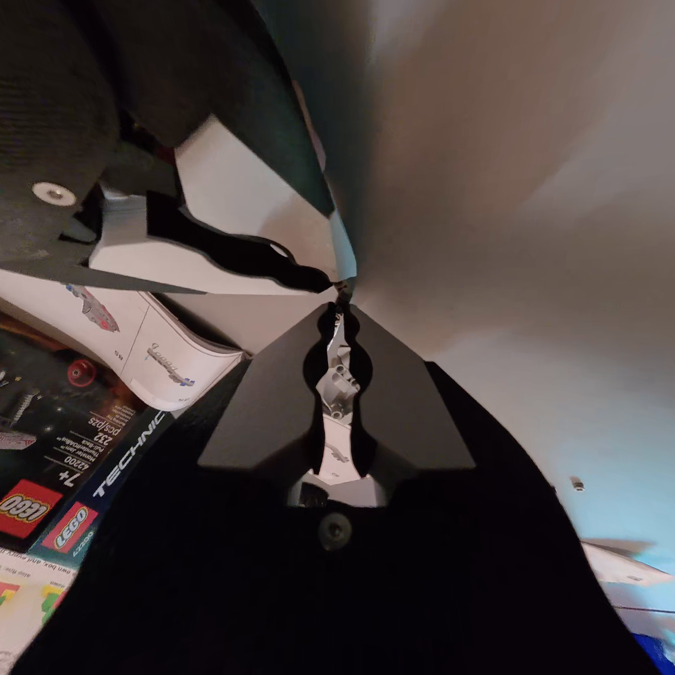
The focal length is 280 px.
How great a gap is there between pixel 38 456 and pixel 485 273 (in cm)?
34.6

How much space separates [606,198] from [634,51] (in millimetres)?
43

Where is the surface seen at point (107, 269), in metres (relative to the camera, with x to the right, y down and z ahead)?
(-0.072, -0.021, 0.088)

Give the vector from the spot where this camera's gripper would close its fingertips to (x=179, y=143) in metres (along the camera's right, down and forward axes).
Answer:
(-0.032, -0.024, -0.096)

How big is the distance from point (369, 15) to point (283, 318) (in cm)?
14.1

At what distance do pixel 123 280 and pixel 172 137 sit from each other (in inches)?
2.37

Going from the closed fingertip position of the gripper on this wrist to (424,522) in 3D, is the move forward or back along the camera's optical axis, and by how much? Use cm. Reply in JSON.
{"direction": "back", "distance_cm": 10.1}

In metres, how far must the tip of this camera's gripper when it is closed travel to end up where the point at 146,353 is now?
0.17

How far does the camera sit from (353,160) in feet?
0.39

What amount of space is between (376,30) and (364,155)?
0.04 meters

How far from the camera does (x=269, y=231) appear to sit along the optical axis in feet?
0.28

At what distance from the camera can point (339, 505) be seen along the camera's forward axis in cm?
39.3

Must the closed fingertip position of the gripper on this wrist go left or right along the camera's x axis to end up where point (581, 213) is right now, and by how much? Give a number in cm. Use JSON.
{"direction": "right", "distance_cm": 9.8}

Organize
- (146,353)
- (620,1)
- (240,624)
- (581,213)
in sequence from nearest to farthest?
(240,624)
(620,1)
(581,213)
(146,353)

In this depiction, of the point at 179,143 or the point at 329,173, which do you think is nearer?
the point at 179,143

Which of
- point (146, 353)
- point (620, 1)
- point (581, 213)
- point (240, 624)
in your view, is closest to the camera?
point (240, 624)

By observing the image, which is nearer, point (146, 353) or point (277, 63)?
point (277, 63)

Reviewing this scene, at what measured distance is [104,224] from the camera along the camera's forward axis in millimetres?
80

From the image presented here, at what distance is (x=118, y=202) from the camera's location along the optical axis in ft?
0.27

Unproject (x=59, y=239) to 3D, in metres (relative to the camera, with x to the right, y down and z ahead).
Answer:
(-0.071, -0.025, 0.073)

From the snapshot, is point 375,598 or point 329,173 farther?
point 329,173

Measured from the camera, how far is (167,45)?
43mm

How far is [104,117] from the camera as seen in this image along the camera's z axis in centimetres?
4.7

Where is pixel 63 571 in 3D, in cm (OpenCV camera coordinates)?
(-28.1, 24.0, 29.0)

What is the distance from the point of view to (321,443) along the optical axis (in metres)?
0.08

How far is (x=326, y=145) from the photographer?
0.12 metres

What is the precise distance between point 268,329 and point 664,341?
21.9 centimetres
